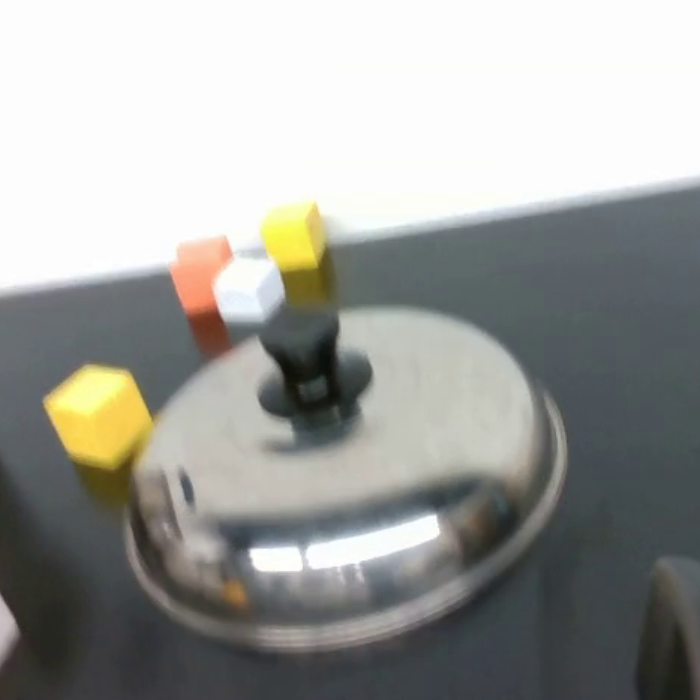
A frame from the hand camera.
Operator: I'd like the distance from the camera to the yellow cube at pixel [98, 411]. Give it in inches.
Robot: Approx. 18.8 inches
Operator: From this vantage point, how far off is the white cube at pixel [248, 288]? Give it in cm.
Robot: Approx. 58.9 centimeters
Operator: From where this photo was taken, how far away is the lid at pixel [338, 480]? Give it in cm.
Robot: Approx. 37.3 centimeters
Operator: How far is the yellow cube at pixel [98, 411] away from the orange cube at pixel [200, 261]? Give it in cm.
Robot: Approx. 17.2 centimeters
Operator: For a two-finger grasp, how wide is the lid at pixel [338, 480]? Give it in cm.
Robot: Approx. 19.3 centimeters
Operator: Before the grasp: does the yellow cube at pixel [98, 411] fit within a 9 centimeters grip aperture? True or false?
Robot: True
